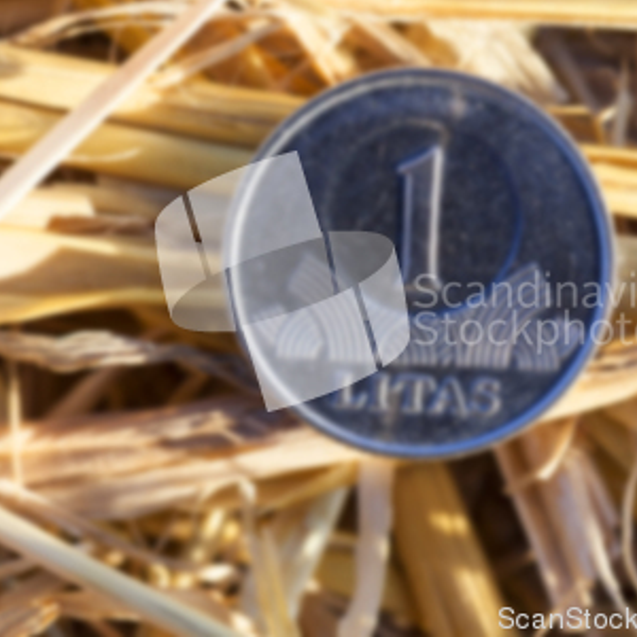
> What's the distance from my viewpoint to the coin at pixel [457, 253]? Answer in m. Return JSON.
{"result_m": 0.085}
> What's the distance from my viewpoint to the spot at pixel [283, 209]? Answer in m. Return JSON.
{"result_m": 0.084}
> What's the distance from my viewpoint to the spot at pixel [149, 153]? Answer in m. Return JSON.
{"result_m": 0.087}
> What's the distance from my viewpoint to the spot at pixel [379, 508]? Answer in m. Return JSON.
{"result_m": 0.089}
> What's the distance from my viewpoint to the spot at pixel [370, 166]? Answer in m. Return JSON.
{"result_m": 0.085}
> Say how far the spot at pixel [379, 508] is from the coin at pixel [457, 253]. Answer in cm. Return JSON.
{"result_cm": 1.6}
